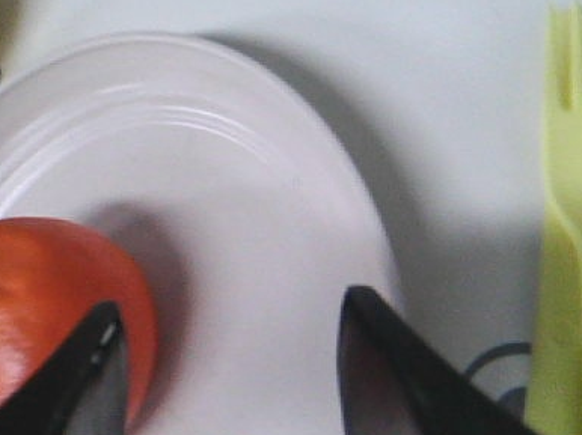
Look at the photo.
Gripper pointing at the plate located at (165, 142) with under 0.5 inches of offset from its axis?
no
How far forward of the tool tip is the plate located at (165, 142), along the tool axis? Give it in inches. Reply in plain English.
That'd be 5.3 inches.
